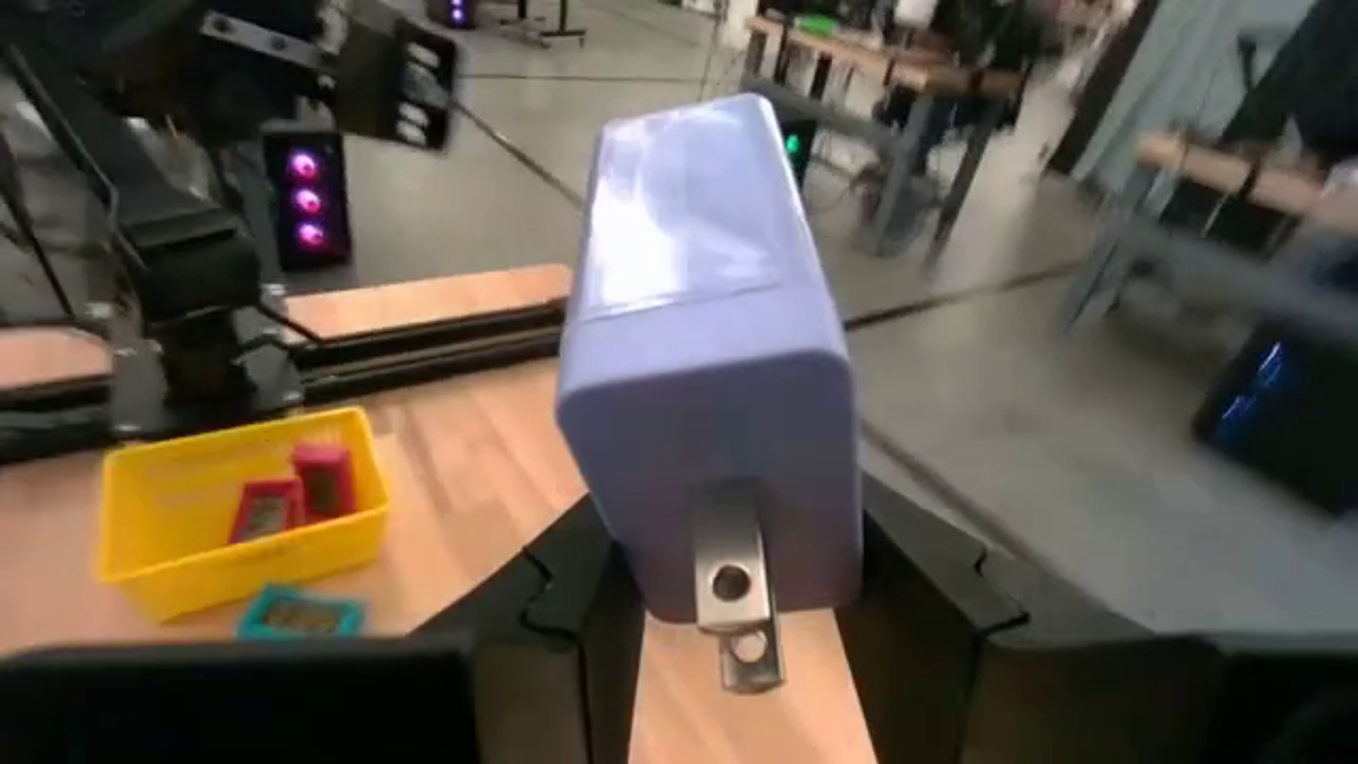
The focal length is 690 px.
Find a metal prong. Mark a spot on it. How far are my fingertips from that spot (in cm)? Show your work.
Where the fingertips would meet: pixel (743, 497), depth: about 10.9 cm
Metal prong: pixel (737, 616), depth: about 7.1 cm
Ahead = object depth - fingertip depth = 7.1 - 10.9 = -3.8 cm
Right of the fingertips: about -0.4 cm
Down from the fingertips: about 0.6 cm
Total distance = sqrt(ahead^2 + right^2 + down^2) = sqrt((-3.8)^2 + (-0.4)^2 + 0.6^2) = 3.9 cm
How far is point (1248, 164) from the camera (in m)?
2.238
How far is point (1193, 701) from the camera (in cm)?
3.8
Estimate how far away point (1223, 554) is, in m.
1.941
